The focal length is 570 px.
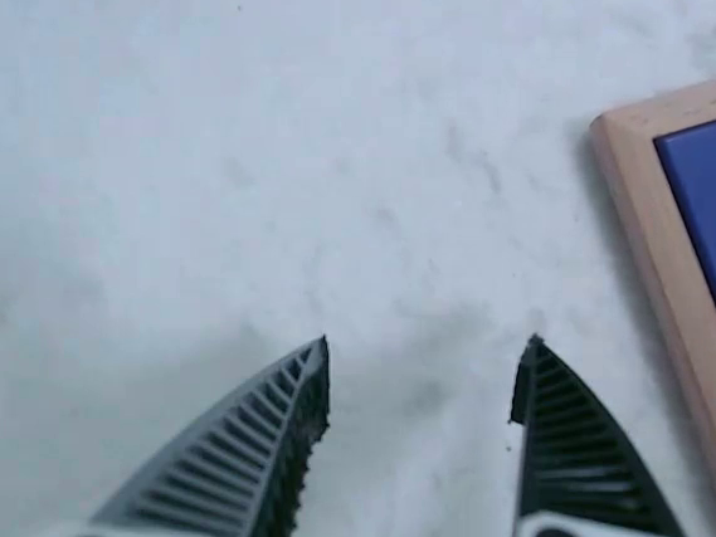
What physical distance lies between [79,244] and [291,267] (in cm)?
6.2

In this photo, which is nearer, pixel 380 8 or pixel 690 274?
pixel 690 274

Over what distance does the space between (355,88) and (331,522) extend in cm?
11.6

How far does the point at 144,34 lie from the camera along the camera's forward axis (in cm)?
16.9

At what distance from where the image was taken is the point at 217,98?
16.4 centimetres

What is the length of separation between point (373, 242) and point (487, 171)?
0.118 feet

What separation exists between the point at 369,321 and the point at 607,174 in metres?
0.071

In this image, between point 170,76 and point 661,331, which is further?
point 170,76

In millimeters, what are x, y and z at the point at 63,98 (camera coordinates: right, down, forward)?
(-87, -50, 170)

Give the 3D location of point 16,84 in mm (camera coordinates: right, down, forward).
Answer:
(-103, -56, 172)

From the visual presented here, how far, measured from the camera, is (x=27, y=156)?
0.553ft

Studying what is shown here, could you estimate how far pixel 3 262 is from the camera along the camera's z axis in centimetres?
16.5

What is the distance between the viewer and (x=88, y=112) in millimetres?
168

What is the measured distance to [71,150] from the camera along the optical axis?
0.167 m

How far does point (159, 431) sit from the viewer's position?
15.3 cm

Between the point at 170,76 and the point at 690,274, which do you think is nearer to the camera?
the point at 690,274

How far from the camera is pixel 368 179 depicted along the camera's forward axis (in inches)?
6.12

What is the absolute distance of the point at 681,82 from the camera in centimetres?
14.8

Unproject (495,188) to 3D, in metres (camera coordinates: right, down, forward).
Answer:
(0.036, -0.021, 0.151)

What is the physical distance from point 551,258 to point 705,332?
0.039 meters

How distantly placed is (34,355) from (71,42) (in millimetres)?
93
